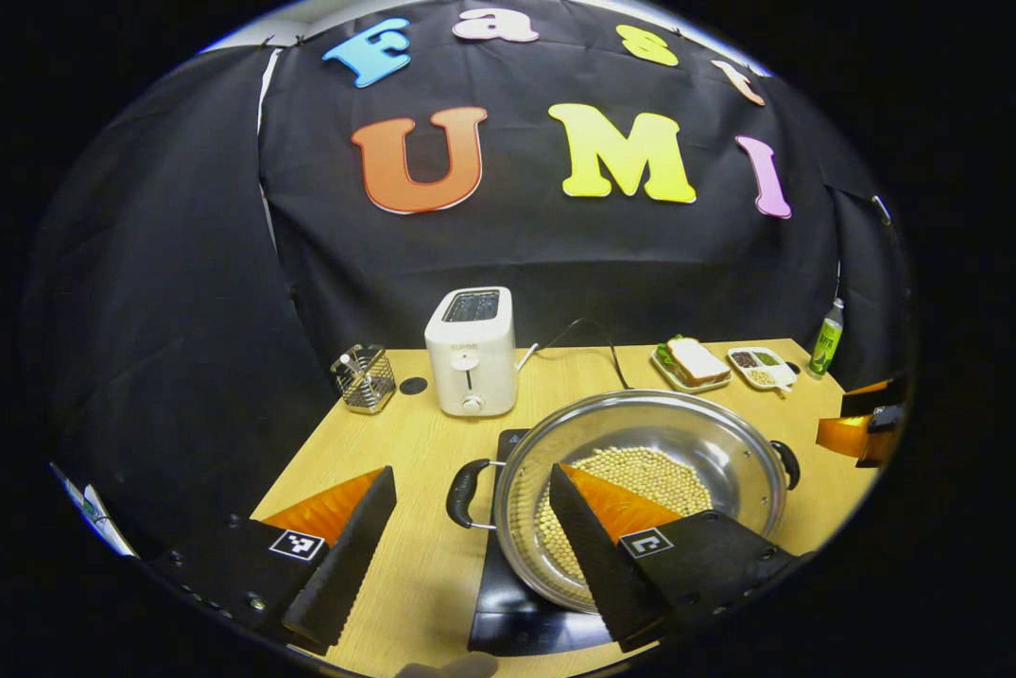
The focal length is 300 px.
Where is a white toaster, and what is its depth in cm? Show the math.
Location: (469, 329)
Endpoints: (429, 355), (514, 349)
Size in pixels = sqrt((514 - 429)**2 + (355 - 349)**2) = 85 px
Physical size ~ 11.4 cm
Distance = focal length * physical size / size in pixels = 300 * 11.4 / 85 = 40.2 cm
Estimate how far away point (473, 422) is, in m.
0.433
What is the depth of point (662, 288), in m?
0.601
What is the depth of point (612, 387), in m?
0.481
